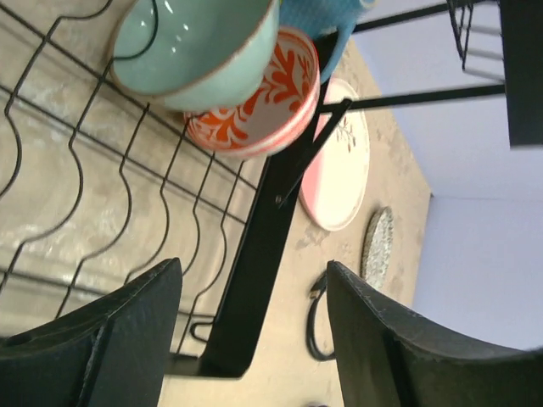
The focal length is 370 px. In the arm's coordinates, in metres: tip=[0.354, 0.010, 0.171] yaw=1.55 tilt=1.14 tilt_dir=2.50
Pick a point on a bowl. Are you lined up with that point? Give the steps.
Bowl: pixel (204, 51)
Going straight down, the gripper lands at: (79, 240)
Gap right in the picture ≈ 0.066 m
Gap up in the picture ≈ 0.135 m
Picture right, in the arm's axes = (cos(yaw), sin(yaw)) = (cos(1.55), sin(1.55)) = (0.021, 1.000)
Picture up, in the arm's axes = (-sin(yaw), cos(yaw)) = (-1.000, 0.021)
Move = gap right × picture right + gap up × picture up = 0.066 × (0.021, 1.000) + 0.135 × (-1.000, 0.021) = (-0.134, 0.069) m
Goal = tip + move = (0.354, 0.010) + (-0.134, 0.069) = (0.220, 0.079) m
Length of the move = √((-0.134)² + 0.069²) = 0.151 m
Lined up (within 0.02 m)? 0.151 ≥ 0.02, so no
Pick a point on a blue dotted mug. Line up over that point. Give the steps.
Blue dotted mug: pixel (320, 17)
Going straight down, the gripper lands at: (79, 240)
Gap right in the picture ≈ 0.142 m
Gap up in the picture ≈ 0.174 m
Picture right, in the arm's axes = (cos(yaw), sin(yaw)) = (cos(1.55), sin(1.55)) = (0.021, 1.000)
Picture up, in the arm's axes = (-sin(yaw), cos(yaw)) = (-1.000, 0.021)
Move = gap right × picture right + gap up × picture up = 0.142 × (0.021, 1.000) + 0.174 × (-1.000, 0.021) = (-0.171, 0.146) m
Goal = tip + move = (0.354, 0.010) + (-0.171, 0.146) = (0.183, 0.156) m
Length of the move = √((-0.171)² + 0.146²) = 0.225 m
Lined up already (within 0.02 m)? 0.225 ≥ 0.02, so no
